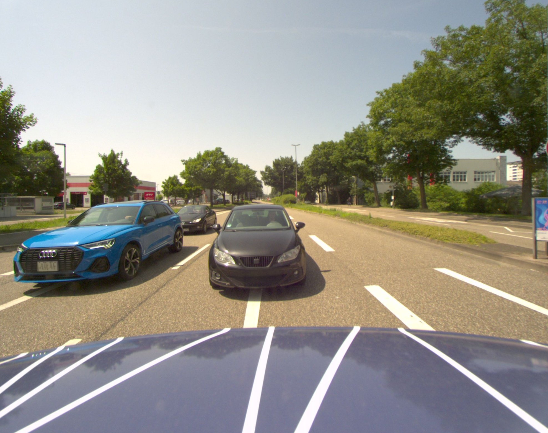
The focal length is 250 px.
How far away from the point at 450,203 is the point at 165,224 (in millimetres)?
44459

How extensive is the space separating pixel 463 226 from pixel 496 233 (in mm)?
2899

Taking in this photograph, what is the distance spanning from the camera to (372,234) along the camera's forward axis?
10.9m

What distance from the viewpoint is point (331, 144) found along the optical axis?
60671 millimetres

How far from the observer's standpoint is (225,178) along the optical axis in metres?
46.4

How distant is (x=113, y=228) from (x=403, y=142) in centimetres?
2618

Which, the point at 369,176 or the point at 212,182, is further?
the point at 212,182

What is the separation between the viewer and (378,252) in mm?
7508

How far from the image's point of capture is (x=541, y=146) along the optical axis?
57.5ft

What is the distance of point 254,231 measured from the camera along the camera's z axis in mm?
6693

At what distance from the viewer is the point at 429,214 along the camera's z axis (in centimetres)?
2415

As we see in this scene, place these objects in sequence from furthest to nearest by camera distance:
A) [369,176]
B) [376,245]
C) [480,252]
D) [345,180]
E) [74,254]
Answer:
[345,180], [369,176], [376,245], [480,252], [74,254]

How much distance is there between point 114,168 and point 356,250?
36.7 m

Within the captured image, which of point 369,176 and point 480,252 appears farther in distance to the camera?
point 369,176

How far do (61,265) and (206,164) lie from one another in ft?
147

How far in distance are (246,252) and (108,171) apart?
123 feet

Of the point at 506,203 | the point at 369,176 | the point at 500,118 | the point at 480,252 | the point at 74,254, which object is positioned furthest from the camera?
the point at 369,176

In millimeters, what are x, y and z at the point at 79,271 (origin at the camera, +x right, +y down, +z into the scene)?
(-3244, 909, 4235)

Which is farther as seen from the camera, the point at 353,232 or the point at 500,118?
the point at 500,118

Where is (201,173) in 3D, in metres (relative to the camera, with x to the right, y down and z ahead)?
(-11.76, -7.05, 40.40)

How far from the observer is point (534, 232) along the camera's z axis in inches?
202

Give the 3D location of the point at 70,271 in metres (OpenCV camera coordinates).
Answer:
(-3.33, 0.89, 4.16)

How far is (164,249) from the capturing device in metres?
6.81
